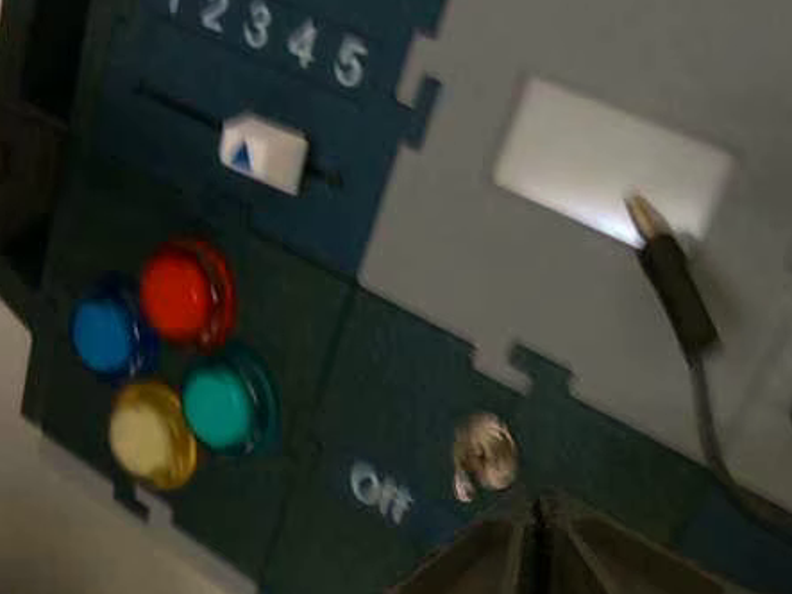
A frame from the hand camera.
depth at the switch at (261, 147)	0.181 metres
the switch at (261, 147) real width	0.014 metres
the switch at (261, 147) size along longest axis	0.021 metres
